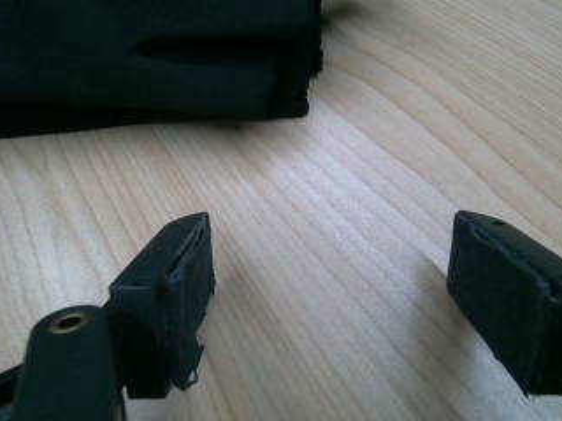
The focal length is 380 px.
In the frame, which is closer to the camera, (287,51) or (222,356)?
(222,356)

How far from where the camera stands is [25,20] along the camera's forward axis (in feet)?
0.384

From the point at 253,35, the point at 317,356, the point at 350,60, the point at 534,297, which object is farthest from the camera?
the point at 350,60

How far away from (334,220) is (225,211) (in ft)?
0.111

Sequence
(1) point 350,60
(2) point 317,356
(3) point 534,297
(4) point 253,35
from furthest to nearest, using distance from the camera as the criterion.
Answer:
(1) point 350,60, (4) point 253,35, (2) point 317,356, (3) point 534,297

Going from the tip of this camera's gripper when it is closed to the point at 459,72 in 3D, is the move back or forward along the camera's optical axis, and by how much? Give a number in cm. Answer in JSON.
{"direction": "forward", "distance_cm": 3.5}

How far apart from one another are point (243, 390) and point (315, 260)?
3.9 centimetres

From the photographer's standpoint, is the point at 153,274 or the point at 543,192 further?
the point at 543,192

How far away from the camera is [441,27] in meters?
0.162

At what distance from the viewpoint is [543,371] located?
0.061 meters

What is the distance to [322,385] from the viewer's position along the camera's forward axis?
0.094m

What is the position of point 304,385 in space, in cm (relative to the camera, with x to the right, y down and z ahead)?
(0.6, 4.3, 9.4)

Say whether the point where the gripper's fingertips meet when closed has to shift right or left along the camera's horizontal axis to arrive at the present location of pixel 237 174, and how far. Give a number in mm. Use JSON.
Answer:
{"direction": "left", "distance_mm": 28}

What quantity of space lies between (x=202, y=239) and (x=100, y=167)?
0.066 m

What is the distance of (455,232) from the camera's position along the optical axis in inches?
3.30

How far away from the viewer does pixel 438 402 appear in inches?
3.55

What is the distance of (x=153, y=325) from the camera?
0.205 ft

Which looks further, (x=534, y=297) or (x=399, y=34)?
(x=399, y=34)

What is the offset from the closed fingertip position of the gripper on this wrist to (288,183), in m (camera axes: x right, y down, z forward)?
(-0.011, -0.015, 0.012)

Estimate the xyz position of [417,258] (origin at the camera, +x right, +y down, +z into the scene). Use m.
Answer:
(0.040, 0.014, 0.109)

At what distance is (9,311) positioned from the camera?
10.6 cm

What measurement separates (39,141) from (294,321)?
0.108m

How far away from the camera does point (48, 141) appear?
136mm

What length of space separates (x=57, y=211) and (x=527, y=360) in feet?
0.421

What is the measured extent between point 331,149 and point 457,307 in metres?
0.063

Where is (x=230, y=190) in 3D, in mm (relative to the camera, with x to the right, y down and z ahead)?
(-16, -6, 123)

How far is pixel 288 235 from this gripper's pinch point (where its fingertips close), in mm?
12
